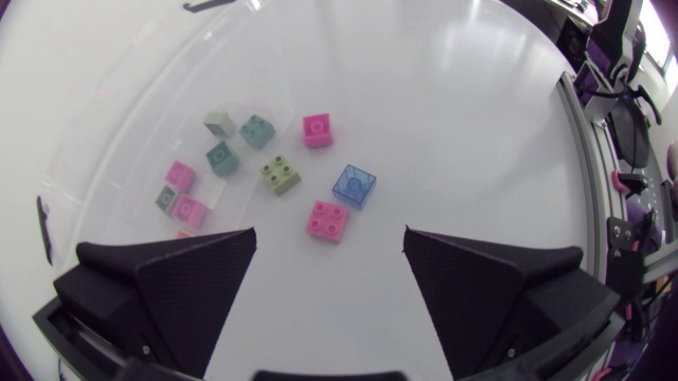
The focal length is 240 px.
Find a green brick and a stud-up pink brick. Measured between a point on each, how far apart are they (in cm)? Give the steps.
Green brick: pixel (281, 176), depth ~ 24.4 cm
Stud-up pink brick: pixel (189, 210), depth ~ 23.7 cm
Difference across the image ~ 11.6 cm
Depth difference = 24.4 - 23.7 = 0.7 cm
Distance = sqrt(difference across the image**2 + depth difference**2) = sqrt(11.6**2 + 0.7**2) = 11.6 cm
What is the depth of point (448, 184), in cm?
23.2
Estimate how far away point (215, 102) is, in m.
0.348
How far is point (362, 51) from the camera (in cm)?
35.1
